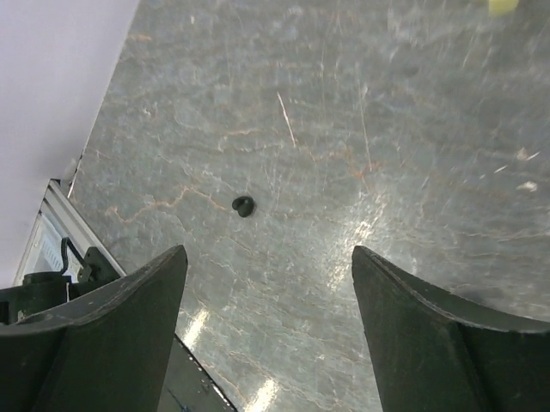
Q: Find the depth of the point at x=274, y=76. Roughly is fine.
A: 39 cm
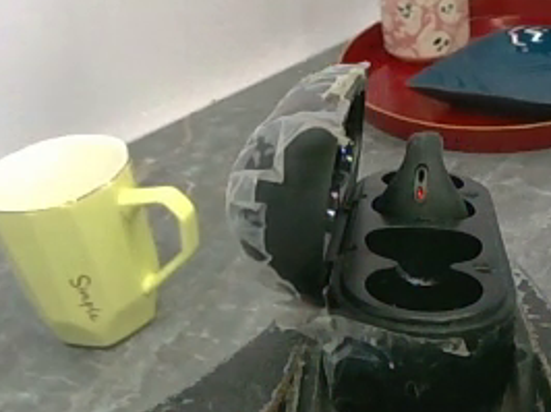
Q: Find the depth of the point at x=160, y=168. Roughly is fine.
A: 71 cm
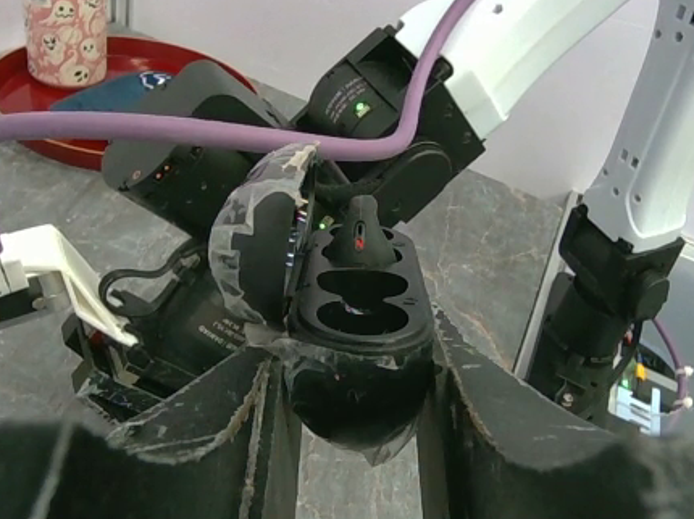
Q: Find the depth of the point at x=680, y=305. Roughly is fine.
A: 68 cm
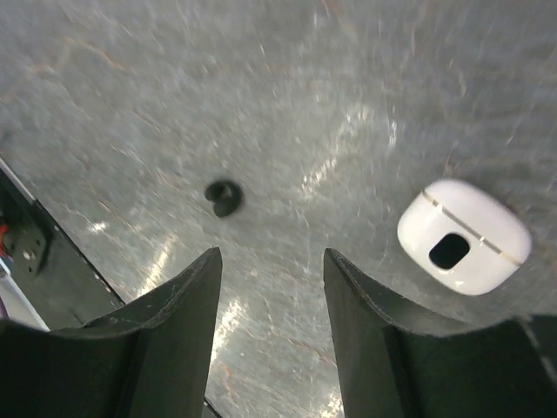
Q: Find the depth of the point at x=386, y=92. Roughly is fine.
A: 18 cm
